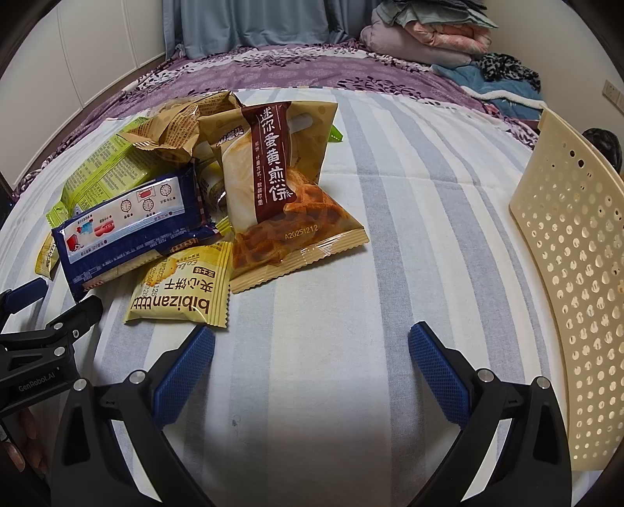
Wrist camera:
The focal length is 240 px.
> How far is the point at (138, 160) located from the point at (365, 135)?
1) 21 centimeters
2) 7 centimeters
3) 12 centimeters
1)
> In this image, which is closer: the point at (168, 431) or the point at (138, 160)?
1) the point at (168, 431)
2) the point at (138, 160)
1)
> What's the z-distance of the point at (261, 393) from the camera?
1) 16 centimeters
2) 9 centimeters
2)
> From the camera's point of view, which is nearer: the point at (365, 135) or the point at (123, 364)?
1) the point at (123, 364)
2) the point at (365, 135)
1)
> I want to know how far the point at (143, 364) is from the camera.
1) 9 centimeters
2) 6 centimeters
1)
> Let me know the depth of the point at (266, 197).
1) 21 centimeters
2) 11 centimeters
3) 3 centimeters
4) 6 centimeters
2)
